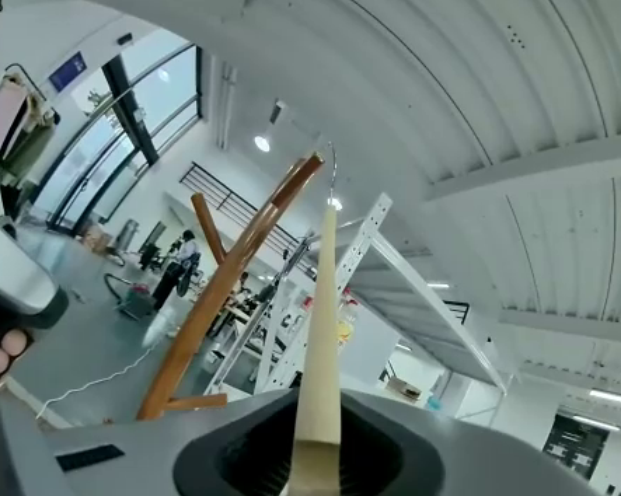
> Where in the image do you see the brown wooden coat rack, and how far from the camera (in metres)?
226,289, 0.25 m
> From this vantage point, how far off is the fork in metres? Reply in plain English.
I'd need a view that shows the fork, and this one doesn't.
